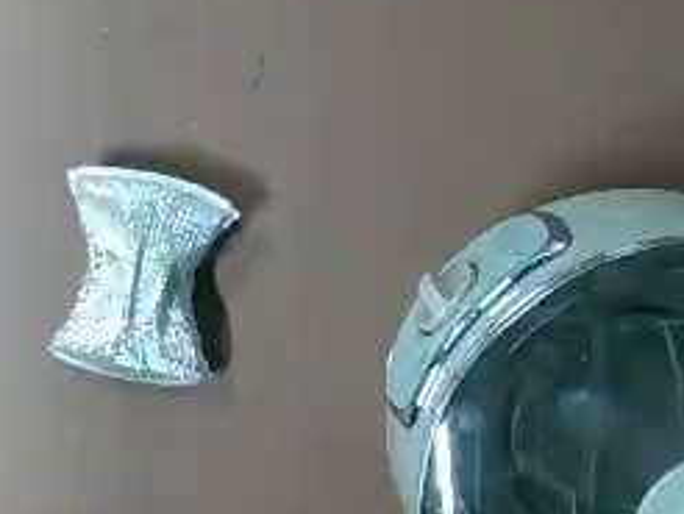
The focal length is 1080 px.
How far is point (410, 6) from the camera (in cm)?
57.1
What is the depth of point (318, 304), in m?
0.60
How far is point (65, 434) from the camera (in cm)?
62.3
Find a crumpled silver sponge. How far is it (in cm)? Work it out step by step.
Pixel: (140, 282)
Endpoints: (134, 381), (158, 171)
Size in pixels = √((158 − 134)² + (381 − 171)²) = 211 px
True size ≈ 11.8 cm
Depth = focal length × true size / size in pixels = 1080 × 11.8 / 211 = 60.4 cm
